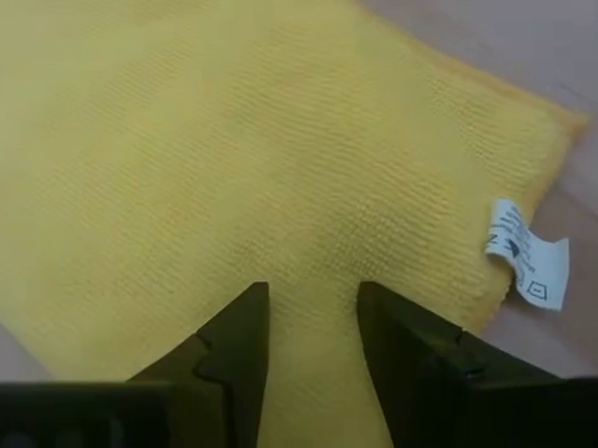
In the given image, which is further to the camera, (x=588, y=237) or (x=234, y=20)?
(x=234, y=20)

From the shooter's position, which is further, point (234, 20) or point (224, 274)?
point (234, 20)

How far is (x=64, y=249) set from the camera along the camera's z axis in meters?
0.125

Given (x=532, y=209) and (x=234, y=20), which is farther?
(x=234, y=20)

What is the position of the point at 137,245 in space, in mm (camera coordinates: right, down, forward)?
(-49, 7, 121)

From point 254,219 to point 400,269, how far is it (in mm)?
43

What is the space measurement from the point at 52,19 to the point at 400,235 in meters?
0.164

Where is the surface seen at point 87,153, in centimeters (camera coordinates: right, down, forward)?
(-7.4, -2.5, 13.8)

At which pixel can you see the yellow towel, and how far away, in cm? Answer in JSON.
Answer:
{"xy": [187, 162], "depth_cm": 12.8}

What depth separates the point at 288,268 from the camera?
0.112 meters

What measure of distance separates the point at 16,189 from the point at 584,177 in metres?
0.181

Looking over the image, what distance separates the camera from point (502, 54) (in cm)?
13.9

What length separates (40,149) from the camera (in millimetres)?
140

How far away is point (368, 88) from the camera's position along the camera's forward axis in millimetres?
125

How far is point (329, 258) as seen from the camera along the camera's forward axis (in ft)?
0.365

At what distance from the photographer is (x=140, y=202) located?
0.414 ft

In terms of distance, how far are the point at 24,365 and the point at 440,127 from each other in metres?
0.143

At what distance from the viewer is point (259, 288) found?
0.099 metres
